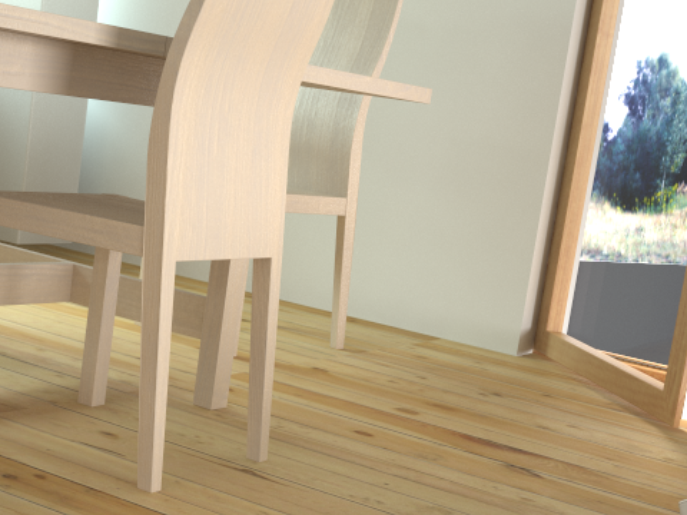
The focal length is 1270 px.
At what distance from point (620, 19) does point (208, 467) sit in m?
2.12

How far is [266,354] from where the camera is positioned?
2372 millimetres

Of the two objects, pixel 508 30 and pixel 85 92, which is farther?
pixel 508 30

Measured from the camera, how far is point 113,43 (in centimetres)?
215

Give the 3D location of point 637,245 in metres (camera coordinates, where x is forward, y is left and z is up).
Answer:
(3.50, -0.81, 0.03)

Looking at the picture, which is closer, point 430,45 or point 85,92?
point 85,92

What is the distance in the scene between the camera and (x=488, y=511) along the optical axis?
2281 mm

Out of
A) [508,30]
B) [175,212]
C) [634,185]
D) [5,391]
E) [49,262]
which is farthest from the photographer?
[508,30]

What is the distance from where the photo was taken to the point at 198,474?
2.26 meters

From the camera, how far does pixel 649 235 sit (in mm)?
3447

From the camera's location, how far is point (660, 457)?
2.90 m

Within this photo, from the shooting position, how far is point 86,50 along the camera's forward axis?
227cm

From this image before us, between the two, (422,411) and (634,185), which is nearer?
(422,411)

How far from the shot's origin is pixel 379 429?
277cm

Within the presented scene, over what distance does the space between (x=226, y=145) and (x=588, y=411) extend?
4.93ft

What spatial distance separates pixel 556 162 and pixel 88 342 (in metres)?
1.85

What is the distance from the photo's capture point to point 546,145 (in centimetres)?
392

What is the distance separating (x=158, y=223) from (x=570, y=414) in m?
1.51

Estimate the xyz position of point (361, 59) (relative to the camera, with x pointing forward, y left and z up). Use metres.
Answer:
(3.60, -0.05, 0.56)

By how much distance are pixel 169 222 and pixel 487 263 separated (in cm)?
208

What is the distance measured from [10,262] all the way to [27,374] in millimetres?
387

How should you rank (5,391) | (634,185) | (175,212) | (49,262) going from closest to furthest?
(175,212)
(5,391)
(49,262)
(634,185)

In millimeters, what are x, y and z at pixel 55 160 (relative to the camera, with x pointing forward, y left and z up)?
(4595, 1035, 345)
